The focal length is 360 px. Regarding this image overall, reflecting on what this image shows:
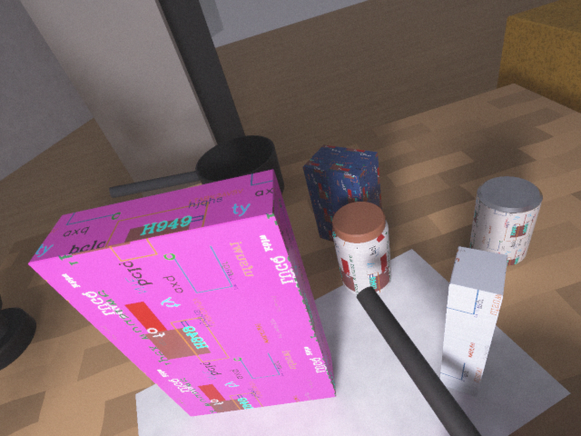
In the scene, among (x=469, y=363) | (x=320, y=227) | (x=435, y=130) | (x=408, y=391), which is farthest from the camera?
(x=435, y=130)

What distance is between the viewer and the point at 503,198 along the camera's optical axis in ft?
1.495

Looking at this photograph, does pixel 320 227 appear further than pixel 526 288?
Yes

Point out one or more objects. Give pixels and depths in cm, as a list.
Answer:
- box (471, 316): 30.6 cm
- jar (362, 246): 45.1 cm

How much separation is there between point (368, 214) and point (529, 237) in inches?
8.71

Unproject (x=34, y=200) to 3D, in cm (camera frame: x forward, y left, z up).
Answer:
(237.5, 170.8, 11.8)

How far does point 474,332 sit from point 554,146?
544 mm

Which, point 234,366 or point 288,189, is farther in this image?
point 288,189

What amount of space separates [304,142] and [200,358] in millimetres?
1881

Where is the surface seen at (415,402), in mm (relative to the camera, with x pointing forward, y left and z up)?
(403, -142, -210)

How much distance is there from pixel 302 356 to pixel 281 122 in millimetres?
2192

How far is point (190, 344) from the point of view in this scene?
13.37 inches

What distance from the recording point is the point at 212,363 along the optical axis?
0.365 metres

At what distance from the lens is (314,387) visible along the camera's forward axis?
40.8cm

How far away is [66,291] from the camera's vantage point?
0.282 m

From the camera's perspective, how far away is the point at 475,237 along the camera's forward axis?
1.673 feet

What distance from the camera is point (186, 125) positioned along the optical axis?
5.635ft

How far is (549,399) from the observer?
377 millimetres
